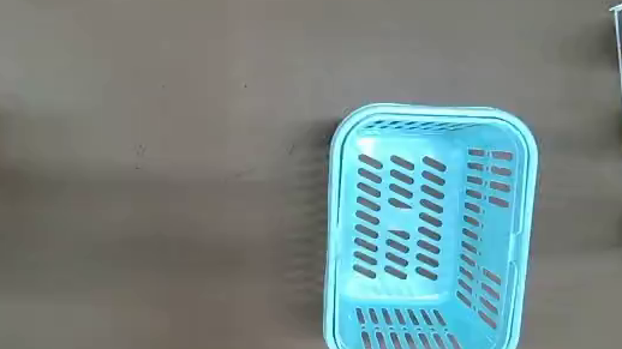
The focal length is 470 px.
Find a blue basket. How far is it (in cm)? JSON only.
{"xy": [430, 235], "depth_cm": 61.0}
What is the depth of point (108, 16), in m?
0.571
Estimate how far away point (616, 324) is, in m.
0.627
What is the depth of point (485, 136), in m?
0.503
